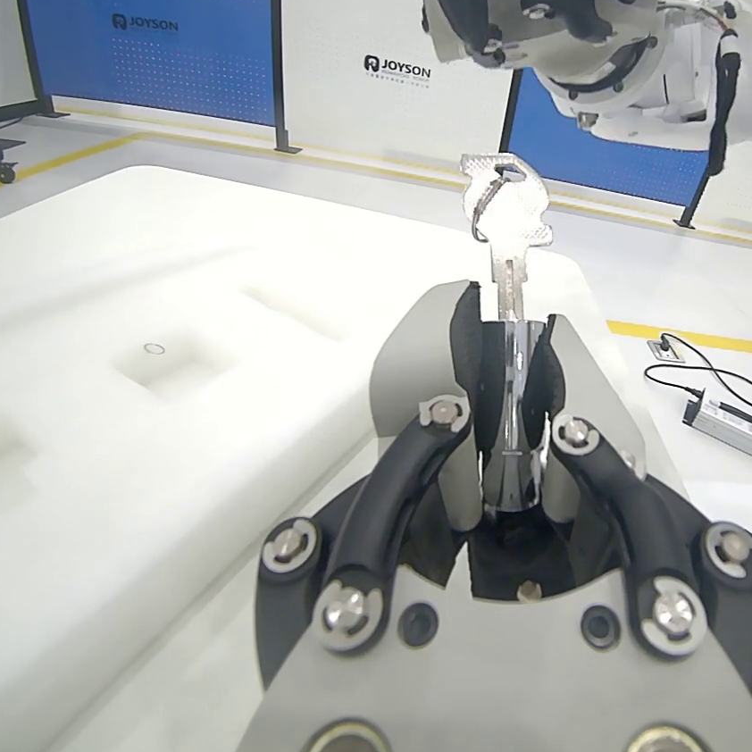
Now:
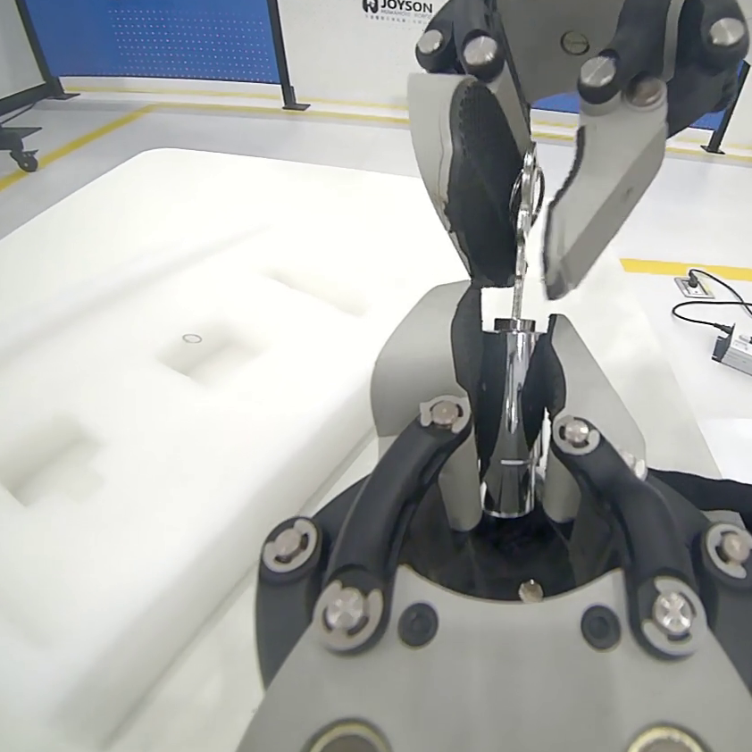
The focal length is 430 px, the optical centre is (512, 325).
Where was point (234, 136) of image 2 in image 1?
[222, 170]
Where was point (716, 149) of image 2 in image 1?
[688, 224]
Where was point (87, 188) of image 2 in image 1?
[64, 195]
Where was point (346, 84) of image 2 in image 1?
[341, 133]
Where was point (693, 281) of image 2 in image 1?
[665, 345]
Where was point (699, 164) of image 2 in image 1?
[672, 237]
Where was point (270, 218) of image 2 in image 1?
[253, 238]
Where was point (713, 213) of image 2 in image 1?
[684, 282]
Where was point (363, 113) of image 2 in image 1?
[354, 162]
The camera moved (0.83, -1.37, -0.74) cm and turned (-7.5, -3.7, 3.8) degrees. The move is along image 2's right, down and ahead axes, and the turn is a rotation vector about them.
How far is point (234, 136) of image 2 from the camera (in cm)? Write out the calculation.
In image 1: (222, 170)
Lens distortion: too large to triangulate
Depth ≈ 226.1 cm
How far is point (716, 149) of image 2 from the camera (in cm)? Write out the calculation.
In image 1: (688, 224)
Lens distortion: small
Corrected for the turn = (688, 224) rotated by (7.5, 3.7, -3.8) degrees = (720, 145)
Shift in x = 720 − 716 = 4 px, too small to triangulate
Depth ≈ 298.0 cm
